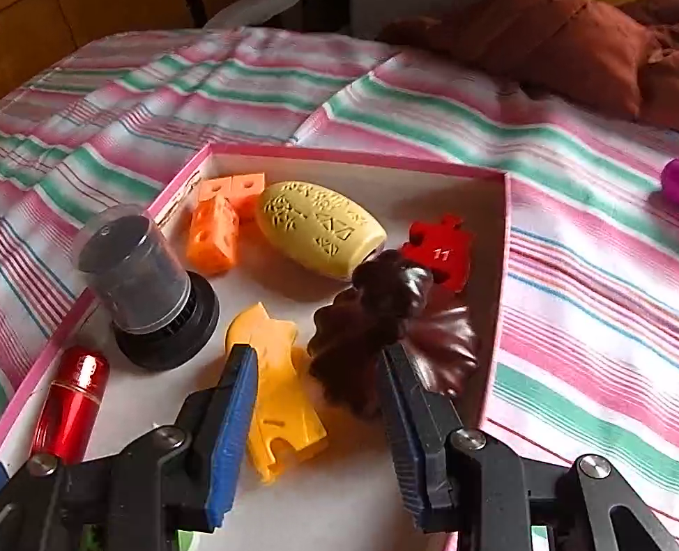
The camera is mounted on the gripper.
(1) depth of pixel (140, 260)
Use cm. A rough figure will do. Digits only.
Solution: 16
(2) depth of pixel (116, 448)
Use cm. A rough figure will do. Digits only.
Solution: 17
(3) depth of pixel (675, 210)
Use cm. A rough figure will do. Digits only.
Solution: 22
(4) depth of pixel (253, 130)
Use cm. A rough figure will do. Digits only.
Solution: 32
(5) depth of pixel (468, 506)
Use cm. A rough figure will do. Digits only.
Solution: 7
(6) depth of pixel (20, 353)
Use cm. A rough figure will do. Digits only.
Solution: 21
